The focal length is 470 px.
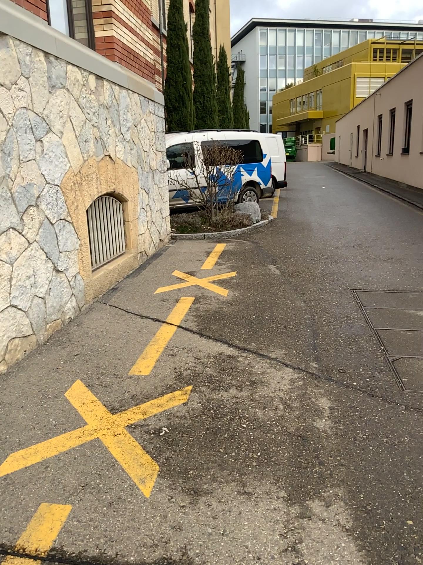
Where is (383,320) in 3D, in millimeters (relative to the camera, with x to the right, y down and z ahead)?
(1542, 390, 4184)

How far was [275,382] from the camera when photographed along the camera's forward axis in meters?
3.10

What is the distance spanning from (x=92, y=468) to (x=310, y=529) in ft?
3.46

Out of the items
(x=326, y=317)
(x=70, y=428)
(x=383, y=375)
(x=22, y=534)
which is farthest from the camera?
(x=326, y=317)

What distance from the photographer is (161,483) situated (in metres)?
2.18

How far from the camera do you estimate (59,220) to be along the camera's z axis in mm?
3988

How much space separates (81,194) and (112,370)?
1923mm

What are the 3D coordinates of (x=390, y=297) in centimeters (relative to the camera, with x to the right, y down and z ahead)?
(181, 22, 473)

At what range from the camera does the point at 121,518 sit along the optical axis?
1984 millimetres

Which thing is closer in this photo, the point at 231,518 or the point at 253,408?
the point at 231,518

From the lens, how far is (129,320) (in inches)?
167

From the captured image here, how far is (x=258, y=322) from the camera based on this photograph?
13.7ft

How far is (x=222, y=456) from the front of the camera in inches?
92.6

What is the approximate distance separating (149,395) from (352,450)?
125cm

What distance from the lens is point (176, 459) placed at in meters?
2.34

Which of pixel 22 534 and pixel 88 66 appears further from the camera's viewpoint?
pixel 88 66

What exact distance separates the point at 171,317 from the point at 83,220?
1265 mm

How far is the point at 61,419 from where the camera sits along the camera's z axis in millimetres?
2674

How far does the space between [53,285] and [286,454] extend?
7.89ft

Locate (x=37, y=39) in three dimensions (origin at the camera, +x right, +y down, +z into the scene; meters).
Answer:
(-1.33, -1.81, 3.60)

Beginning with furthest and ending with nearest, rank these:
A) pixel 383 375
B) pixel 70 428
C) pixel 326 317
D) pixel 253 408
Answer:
pixel 326 317, pixel 383 375, pixel 253 408, pixel 70 428

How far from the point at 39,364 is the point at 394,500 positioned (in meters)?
2.48

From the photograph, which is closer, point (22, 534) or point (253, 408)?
point (22, 534)
